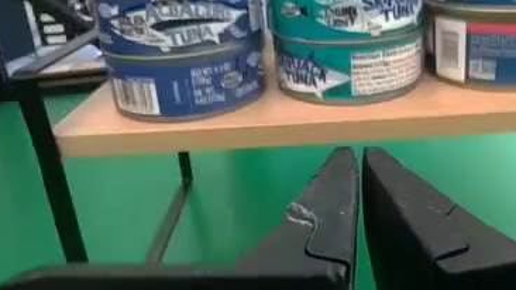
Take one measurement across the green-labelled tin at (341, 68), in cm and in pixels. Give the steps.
True size: about 8.1 cm
Endpoints: (276, 71), (421, 65)
Apparent size = sqrt((421 - 276)^2 + (71 - 65)^2) = 145 px
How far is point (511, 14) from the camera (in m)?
0.233
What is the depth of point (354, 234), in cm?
6.7
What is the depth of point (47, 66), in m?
0.219
